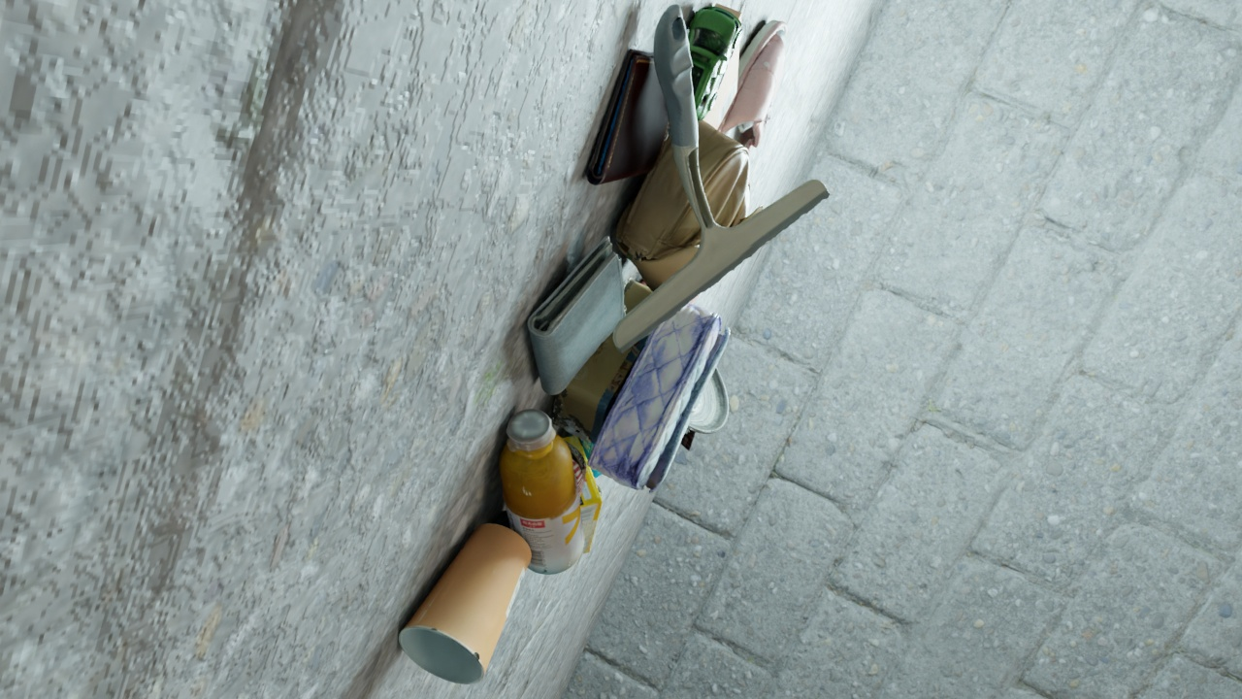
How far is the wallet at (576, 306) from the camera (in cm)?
74.0
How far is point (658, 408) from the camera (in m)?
0.855
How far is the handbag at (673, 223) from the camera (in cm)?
84.8
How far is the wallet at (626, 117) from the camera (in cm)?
67.5
